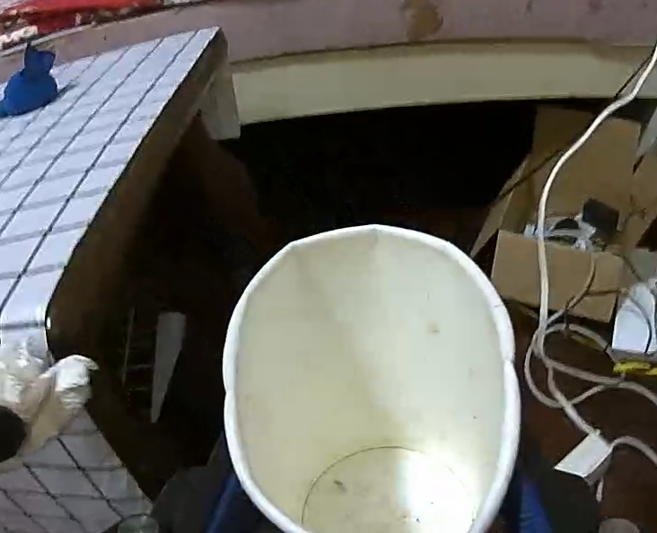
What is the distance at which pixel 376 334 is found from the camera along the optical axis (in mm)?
137

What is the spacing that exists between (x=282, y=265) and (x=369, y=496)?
0.065 metres

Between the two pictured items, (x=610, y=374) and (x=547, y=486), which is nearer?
(x=547, y=486)

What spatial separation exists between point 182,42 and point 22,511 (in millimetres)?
530

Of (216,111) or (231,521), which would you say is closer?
(231,521)

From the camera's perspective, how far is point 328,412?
0.460ft

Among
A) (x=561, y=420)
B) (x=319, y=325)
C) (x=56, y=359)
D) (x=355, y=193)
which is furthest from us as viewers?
(x=355, y=193)

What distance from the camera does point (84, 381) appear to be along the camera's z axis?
169mm

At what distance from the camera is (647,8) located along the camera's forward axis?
69.1cm

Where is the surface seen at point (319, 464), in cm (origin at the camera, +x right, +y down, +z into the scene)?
(-0.3, 5.3, 14.1)

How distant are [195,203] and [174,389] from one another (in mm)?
256

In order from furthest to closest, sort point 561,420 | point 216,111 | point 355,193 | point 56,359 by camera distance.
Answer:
point 355,193, point 216,111, point 561,420, point 56,359

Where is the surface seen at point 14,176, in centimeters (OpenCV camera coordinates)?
(-25.1, -7.2, 38.6)

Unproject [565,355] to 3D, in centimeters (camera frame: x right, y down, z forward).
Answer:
(33.6, 12.7, 72.6)

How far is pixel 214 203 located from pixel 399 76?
326 mm

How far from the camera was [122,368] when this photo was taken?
0.706 m

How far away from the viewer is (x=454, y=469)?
13.4cm

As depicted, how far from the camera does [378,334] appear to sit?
137 mm

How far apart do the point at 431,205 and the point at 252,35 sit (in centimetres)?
49.5

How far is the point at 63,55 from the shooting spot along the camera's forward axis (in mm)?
713

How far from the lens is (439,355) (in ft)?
0.422

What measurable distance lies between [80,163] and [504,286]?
63.3 centimetres
